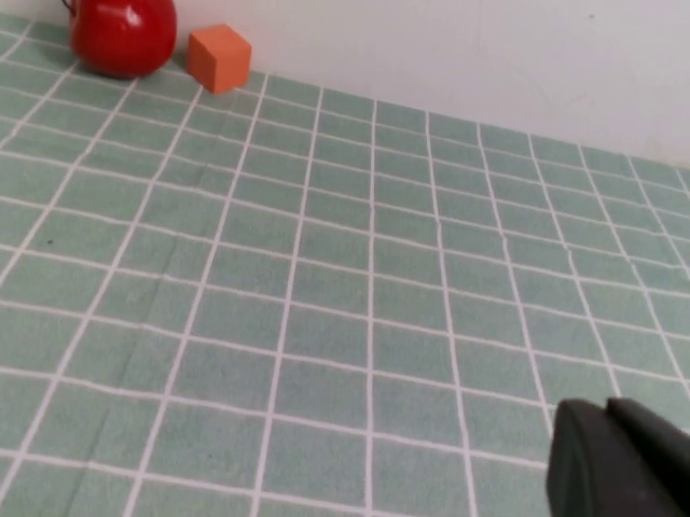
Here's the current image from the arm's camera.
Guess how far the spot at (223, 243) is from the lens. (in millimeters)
395
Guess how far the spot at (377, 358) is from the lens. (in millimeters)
358
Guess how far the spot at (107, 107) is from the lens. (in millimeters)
474
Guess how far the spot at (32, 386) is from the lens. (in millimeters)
291
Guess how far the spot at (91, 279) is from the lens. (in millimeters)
347
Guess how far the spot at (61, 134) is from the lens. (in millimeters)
437
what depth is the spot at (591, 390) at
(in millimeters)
382
